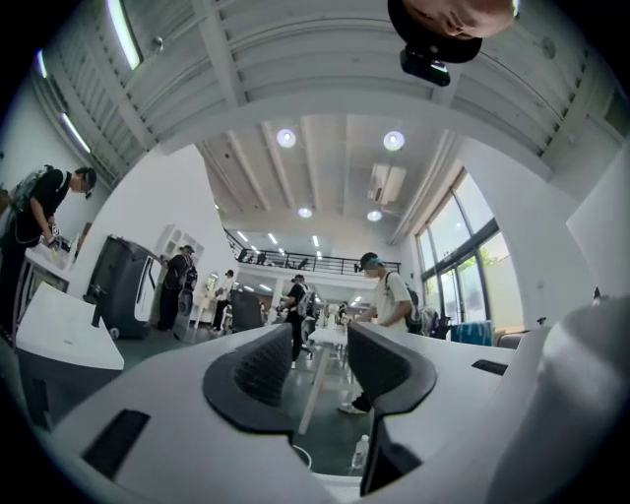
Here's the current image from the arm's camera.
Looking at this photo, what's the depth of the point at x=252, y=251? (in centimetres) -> Roughly 678.4 cm.
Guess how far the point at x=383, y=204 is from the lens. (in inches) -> The camera is 197.6 in from the point at x=383, y=204.
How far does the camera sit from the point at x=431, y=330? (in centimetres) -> About 309.0 cm from the camera.
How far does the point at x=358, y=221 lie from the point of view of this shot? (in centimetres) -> That's 661.4 cm.
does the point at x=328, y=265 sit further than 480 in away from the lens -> No
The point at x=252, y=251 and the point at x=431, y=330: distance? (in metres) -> The distance is about 7.457 m.
